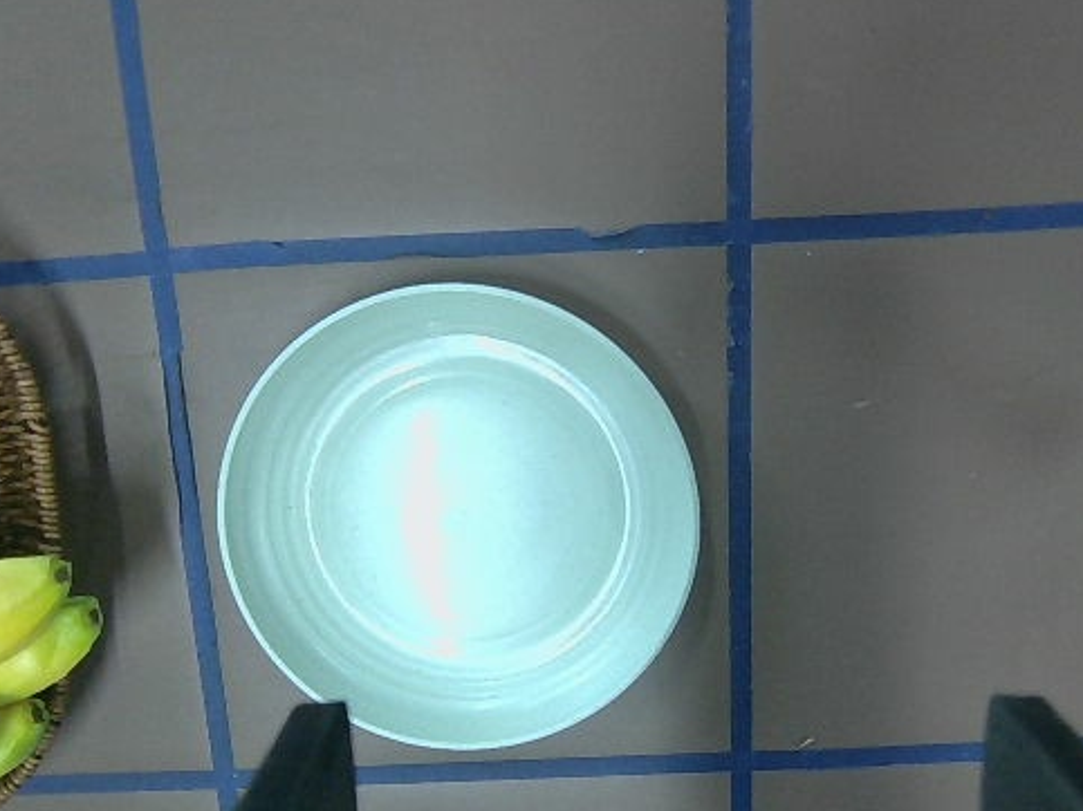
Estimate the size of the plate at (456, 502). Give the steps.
True size ≈ 19.7 cm
Edge pixels: (218, 515), (698, 515)
Size in the image = 698 − 218 = 480 px
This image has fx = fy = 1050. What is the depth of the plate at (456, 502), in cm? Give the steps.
Distance from the camera = focal length × true size ÷ size in the image = 1050 × 19.7 ÷ 480 = 43.1 cm
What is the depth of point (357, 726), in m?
0.478
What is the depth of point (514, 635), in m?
0.458
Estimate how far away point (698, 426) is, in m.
0.445
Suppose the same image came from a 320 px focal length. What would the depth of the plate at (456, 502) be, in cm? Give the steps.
Distance from the camera = focal length × true size ÷ size in the image = 320 × 19.7 ÷ 480 = 13.1 cm
